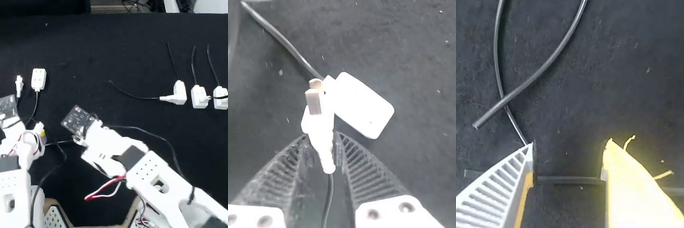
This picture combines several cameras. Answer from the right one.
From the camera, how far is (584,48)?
172mm

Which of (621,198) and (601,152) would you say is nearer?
(621,198)

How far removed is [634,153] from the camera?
0.546ft

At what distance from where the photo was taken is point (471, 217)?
0.269 feet

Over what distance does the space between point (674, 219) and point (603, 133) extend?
0.088m

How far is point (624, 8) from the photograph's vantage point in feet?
0.584

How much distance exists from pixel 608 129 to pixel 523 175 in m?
0.076

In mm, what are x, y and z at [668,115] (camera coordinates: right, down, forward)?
(63, 1, 172)

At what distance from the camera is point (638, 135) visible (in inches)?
6.63

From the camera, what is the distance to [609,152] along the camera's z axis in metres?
0.120

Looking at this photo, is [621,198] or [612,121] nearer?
[621,198]

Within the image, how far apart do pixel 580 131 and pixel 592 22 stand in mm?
72

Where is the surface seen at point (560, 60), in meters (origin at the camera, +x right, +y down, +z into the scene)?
(-0.006, -0.034, 0.170)

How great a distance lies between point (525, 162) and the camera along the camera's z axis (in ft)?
0.361

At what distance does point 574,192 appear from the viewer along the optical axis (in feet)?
0.525

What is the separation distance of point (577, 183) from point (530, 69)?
0.250ft

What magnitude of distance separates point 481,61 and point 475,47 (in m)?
0.010

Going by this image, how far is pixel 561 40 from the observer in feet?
0.562

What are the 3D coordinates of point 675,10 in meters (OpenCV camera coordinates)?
(0.070, -0.069, 0.181)

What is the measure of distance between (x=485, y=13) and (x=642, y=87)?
0.363 feet

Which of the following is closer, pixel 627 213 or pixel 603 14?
pixel 627 213
